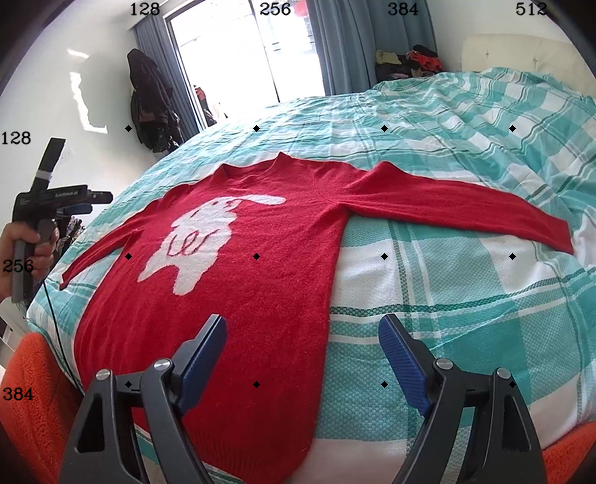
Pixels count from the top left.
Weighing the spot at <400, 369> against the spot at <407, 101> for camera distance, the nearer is the spot at <400, 369>.
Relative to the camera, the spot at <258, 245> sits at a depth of 23.4 centimetres.
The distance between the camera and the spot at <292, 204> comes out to 29.9 centimetres.
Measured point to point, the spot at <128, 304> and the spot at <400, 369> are 26.1 centimetres apart.
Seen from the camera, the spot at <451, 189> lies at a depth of 24.5 centimetres.
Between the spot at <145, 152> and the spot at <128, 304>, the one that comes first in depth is the spot at <128, 304>.
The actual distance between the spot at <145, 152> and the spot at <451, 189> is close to 286.1 centimetres.
